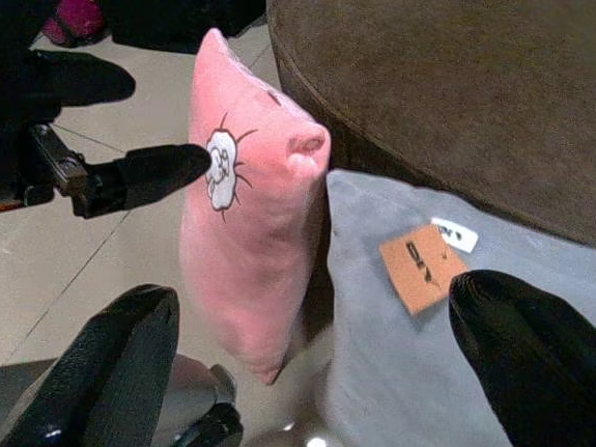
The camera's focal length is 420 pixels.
1. Can the hand, opened 9 cm, get around the orange-brown cardboard tag?
(a) No
(b) Yes
b
2. Need the closer of the pink pillow located at (251, 220) and the orange-brown cardboard tag to the camera.
(a) the orange-brown cardboard tag
(b) the pink pillow
a
3. The grey pillow located at (403, 399) is how far from the camera?
(a) 27.8 cm
(b) 16.6 cm
(c) 46.3 cm
a
